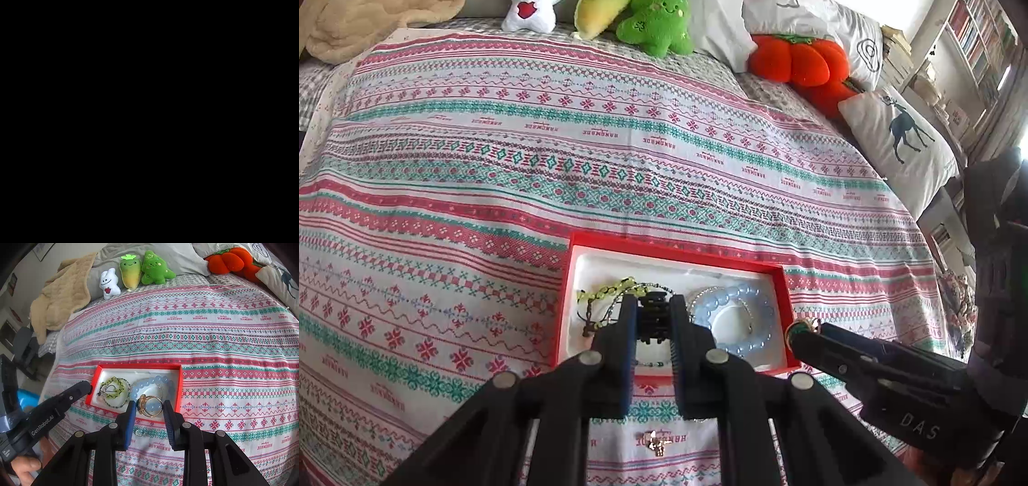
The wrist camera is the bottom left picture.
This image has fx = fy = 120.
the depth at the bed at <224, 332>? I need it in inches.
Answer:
9 in
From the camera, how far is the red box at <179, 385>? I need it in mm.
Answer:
164 mm
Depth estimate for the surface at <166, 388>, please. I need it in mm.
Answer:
181 mm
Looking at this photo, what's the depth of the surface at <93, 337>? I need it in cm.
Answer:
38 cm
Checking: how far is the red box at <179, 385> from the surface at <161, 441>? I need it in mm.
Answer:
104 mm
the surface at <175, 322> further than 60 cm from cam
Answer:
no
